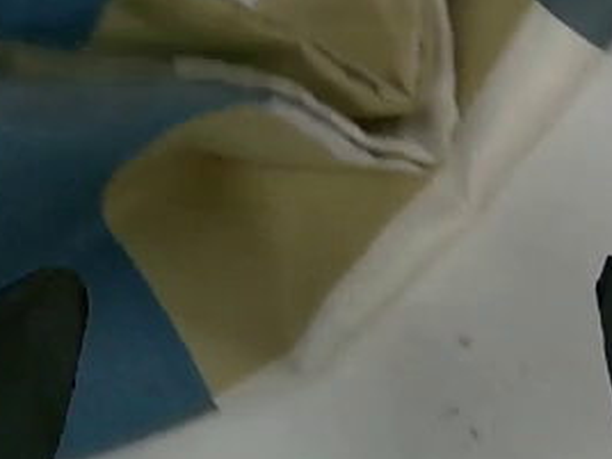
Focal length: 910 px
(1) How far is the surface at 556,412 from where the picture was taken in meters? Number only.
Solution: 0.312
(2) Estimate the camera's range to the surface at 416,329. I need it in meters. Number only.
Solution: 0.345
(3) How far would I have to move to get from the surface at 549,430 to the surface at 505,87 in a straight line in meters? Number only.
Solution: 0.121
(4) Is the surface at 505,87 at less than 0.1 meters from the camera? (yes/no)
Solution: no
